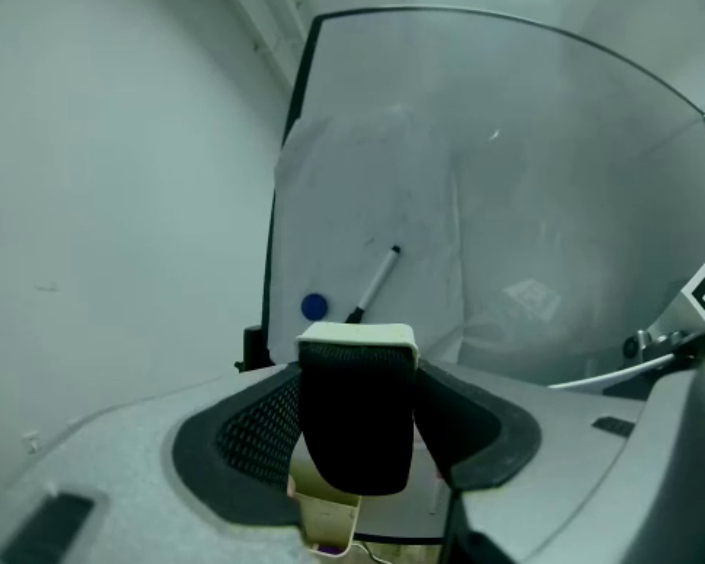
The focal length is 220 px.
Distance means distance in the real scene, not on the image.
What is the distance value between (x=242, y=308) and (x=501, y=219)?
1.930m

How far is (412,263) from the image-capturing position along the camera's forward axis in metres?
0.224

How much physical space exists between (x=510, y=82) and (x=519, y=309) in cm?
31.0

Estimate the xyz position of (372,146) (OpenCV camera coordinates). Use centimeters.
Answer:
(2.3, -15.1, 21.8)

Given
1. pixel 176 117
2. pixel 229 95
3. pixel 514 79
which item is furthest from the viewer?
pixel 229 95

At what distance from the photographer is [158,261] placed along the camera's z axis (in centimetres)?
105.2

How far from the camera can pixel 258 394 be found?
6.5cm

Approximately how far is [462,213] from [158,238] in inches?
59.90

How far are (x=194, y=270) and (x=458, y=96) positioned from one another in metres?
1.643

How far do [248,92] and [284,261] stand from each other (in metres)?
2.216

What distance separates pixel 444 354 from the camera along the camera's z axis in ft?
0.679

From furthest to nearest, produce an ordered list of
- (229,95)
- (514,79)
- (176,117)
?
1. (229,95)
2. (176,117)
3. (514,79)

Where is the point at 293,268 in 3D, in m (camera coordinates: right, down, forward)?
(-0.066, -0.014, 0.243)

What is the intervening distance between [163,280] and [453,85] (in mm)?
1585

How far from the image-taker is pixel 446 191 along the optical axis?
20.9 centimetres

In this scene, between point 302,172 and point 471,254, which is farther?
point 302,172

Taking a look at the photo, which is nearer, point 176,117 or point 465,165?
point 465,165

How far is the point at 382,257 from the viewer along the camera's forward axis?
22.7cm

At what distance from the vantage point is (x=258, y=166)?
1.753m

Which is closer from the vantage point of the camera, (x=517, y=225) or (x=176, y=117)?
(x=517, y=225)

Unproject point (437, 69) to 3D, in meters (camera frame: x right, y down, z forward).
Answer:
(0.123, -0.294, 0.215)

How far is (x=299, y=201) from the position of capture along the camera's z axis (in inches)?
9.48

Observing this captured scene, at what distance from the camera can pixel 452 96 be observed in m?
0.213
